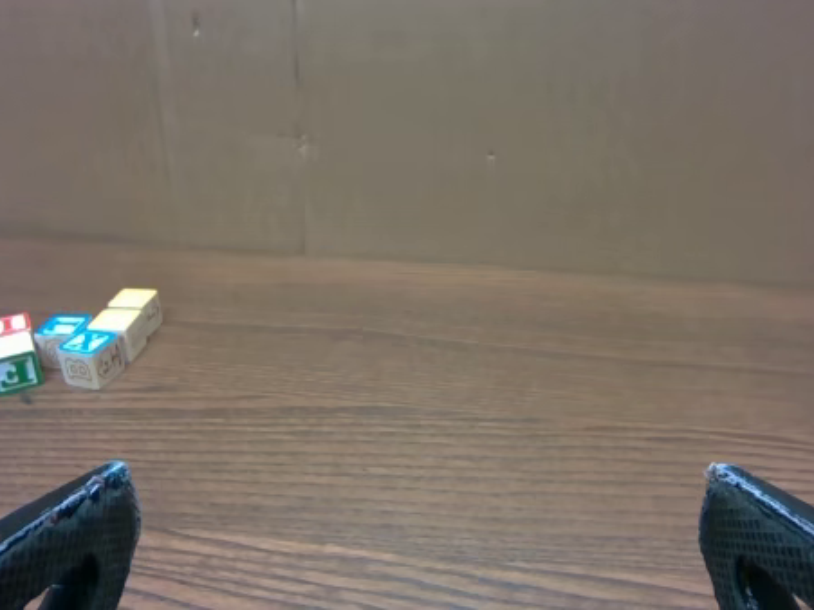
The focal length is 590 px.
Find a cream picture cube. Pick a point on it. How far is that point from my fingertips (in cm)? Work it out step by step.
Where the fingertips would meet: at (414, 497), depth ≈ 9.5 cm
Cream picture cube: at (125, 322), depth ≈ 44.2 cm
Forward = object depth − fingertip depth = 44.2 − 9.5 = 34.7 cm
Right of the fingertips ≈ -22.0 cm
Down from the fingertips ≈ -0.5 cm
Distance = √(forward² + right² + down²) = √(34.7² + (-22.0)² + (-0.5)²) = 41.1 cm
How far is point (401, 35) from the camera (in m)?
0.54
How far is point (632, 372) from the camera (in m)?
0.46
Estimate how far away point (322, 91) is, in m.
0.57
